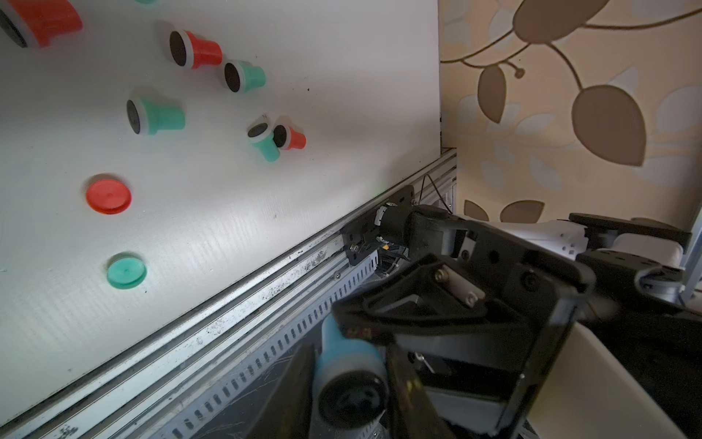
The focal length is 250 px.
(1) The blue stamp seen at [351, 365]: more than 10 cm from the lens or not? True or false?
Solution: False
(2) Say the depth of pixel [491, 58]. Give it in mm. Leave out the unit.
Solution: 501
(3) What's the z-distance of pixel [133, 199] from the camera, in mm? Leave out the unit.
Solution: 209
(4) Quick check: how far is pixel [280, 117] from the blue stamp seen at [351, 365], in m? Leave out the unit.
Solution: 0.273
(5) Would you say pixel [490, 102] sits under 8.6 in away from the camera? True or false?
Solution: False
